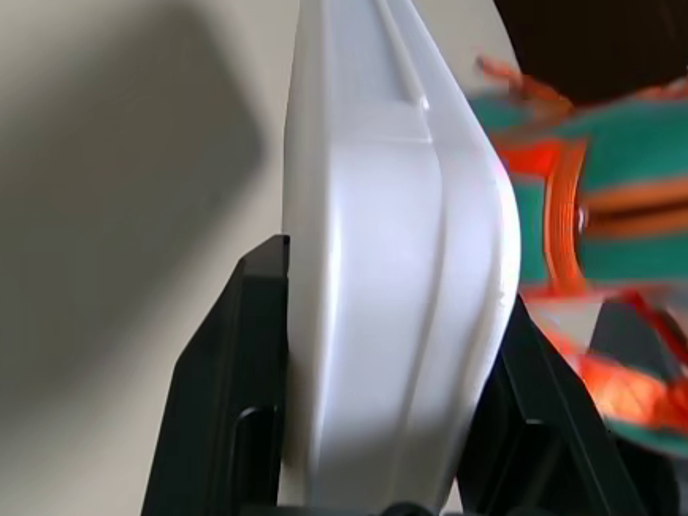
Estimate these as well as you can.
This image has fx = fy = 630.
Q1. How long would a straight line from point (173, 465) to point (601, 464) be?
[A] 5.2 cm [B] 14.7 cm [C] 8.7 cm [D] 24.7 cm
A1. A

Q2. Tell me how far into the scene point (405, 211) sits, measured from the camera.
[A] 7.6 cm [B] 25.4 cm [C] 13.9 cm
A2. A

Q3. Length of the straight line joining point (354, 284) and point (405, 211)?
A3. 1.1 cm.

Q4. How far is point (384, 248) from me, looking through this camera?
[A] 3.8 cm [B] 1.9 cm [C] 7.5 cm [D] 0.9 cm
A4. C

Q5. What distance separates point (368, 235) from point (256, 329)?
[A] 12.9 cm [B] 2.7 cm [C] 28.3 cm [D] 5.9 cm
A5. B

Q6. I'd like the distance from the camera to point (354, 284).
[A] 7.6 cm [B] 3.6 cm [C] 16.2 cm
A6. A

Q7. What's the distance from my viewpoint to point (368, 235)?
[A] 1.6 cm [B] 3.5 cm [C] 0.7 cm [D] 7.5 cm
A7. D

